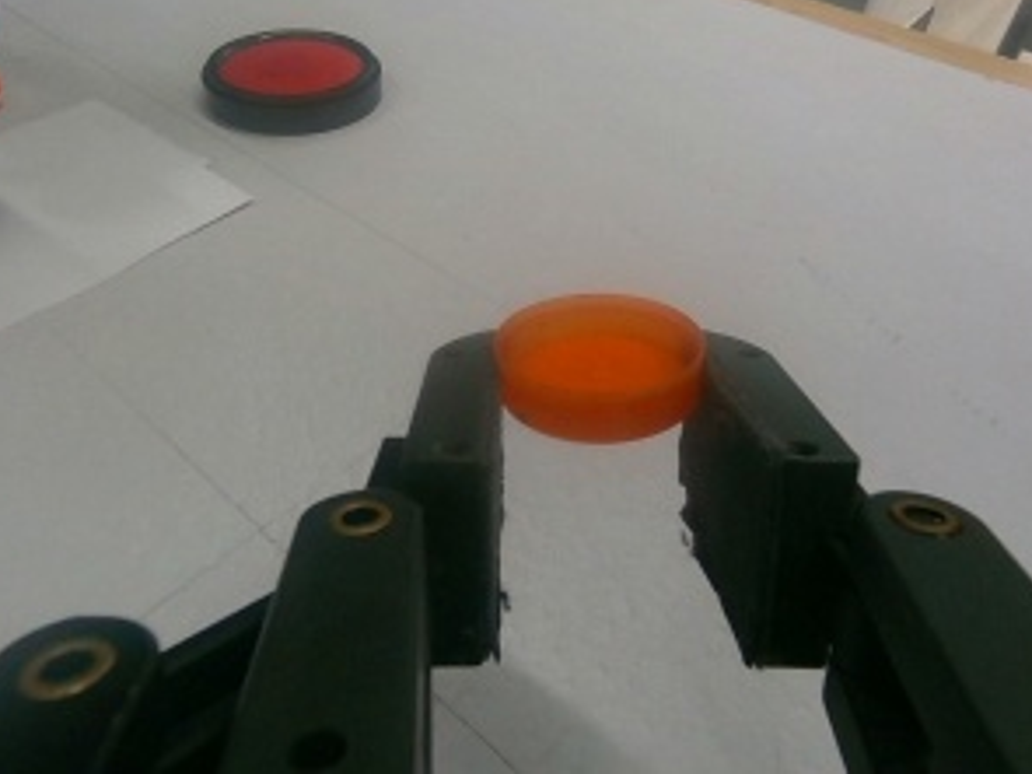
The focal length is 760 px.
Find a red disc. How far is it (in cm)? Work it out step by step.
Pixel: (295, 64)
Endpoints: (222, 66), (362, 66)
Span in the image = 362 − 222 = 140 px
Real span ≈ 5.4 cm
Depth = focal length × real span ÷ span in the image = 760 × 5.4 ÷ 140 = 29.3 cm
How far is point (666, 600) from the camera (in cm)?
15.8
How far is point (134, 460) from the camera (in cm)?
17.5
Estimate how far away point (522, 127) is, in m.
0.301
